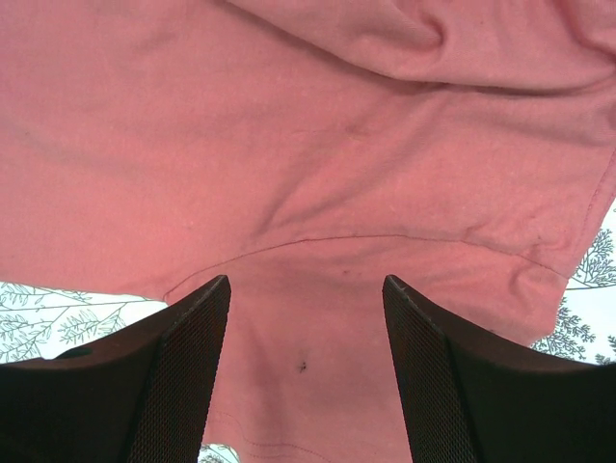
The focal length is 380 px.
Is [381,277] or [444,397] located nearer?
[444,397]

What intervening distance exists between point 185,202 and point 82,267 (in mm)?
81

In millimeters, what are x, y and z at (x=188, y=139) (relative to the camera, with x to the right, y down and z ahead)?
(-69, -53, 219)

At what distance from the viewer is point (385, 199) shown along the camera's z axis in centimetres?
20.7

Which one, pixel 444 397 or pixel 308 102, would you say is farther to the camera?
pixel 308 102

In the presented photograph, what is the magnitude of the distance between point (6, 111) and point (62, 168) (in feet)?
0.163

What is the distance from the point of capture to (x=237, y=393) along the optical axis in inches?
9.01

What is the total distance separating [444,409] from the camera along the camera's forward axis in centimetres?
8.2

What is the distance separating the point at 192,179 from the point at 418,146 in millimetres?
129

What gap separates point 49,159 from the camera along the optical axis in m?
0.231

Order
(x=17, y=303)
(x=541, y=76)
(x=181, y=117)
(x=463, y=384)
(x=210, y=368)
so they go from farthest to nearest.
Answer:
(x=17, y=303), (x=181, y=117), (x=541, y=76), (x=210, y=368), (x=463, y=384)

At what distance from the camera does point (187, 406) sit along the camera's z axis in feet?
0.328

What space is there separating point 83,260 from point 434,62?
9.23 inches

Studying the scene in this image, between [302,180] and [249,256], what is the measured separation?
53mm

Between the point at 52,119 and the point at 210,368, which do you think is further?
the point at 52,119

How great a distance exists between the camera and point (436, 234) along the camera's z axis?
20.6 centimetres

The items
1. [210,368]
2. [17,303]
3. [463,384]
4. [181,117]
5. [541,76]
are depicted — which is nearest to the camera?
[463,384]

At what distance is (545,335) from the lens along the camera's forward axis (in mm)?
203

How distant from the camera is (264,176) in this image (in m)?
0.215

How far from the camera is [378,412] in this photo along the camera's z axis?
0.719 feet

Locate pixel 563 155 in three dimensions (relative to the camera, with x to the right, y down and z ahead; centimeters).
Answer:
(13.2, -3.9, 19.4)

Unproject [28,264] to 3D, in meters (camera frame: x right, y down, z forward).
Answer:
(-0.179, 0.021, 0.240)

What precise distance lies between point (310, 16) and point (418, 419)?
18.4cm
